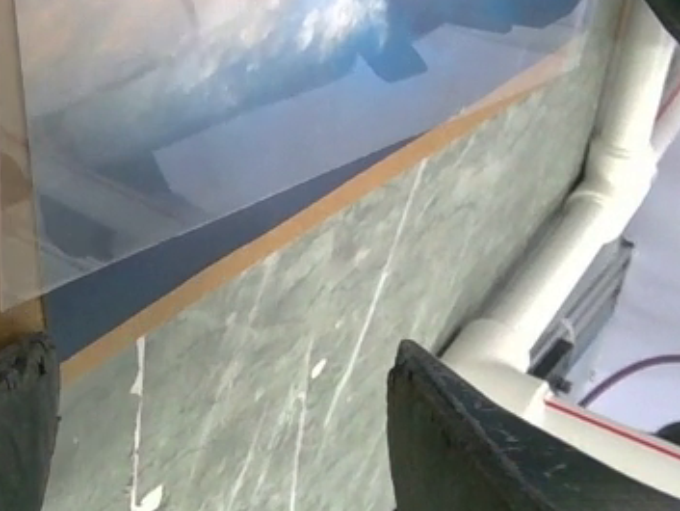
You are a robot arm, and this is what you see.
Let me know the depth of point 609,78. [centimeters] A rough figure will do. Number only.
46

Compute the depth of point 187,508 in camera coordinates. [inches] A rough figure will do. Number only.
9

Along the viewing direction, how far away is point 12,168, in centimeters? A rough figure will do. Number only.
13

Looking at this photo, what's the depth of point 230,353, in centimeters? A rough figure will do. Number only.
22

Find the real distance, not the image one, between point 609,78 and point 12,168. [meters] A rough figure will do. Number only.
0.39

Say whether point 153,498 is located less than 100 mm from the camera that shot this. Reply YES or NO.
NO

